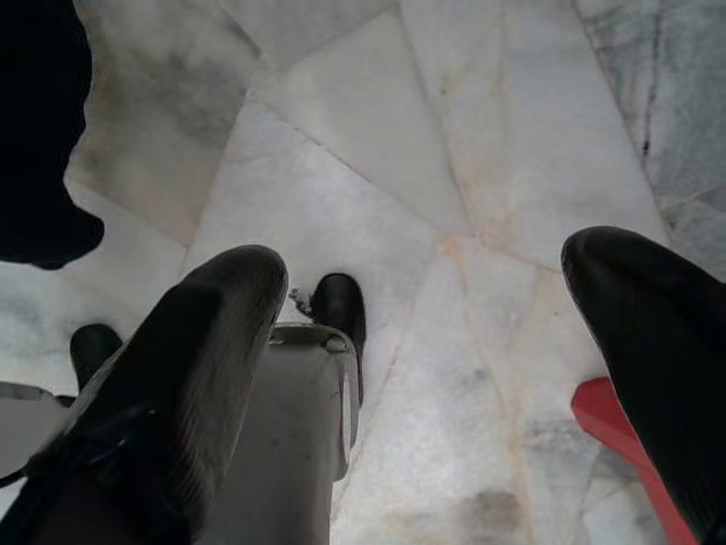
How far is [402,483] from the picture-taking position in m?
0.648

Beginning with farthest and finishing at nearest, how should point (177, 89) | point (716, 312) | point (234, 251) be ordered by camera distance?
point (177, 89) > point (234, 251) > point (716, 312)

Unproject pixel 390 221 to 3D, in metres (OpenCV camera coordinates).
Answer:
(0.040, -0.058, 0.637)

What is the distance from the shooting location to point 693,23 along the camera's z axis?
25.56 inches

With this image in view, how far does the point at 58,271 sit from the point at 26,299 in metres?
0.057

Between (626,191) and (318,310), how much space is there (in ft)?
1.521

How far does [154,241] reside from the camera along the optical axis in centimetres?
63.3

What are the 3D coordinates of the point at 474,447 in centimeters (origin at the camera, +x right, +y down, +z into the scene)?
(15.9, 26.0, 64.9)

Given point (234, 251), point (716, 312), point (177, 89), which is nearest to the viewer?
point (716, 312)

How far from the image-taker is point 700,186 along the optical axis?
65.3cm

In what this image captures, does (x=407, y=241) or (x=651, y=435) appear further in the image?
(x=407, y=241)

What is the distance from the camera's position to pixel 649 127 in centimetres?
64.9

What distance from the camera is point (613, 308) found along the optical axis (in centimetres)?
8.3

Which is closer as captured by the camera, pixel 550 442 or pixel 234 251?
pixel 234 251

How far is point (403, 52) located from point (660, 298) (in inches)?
24.98

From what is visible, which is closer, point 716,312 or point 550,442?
point 716,312

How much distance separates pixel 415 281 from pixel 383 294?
0.048 m

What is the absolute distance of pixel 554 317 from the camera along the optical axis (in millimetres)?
646

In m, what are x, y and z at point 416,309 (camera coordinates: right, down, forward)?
(0.076, 0.063, 0.641)

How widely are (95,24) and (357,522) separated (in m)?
0.776

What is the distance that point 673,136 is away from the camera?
650 mm

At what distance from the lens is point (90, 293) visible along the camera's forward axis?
24.93 inches

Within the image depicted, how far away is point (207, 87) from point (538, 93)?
17.99 inches
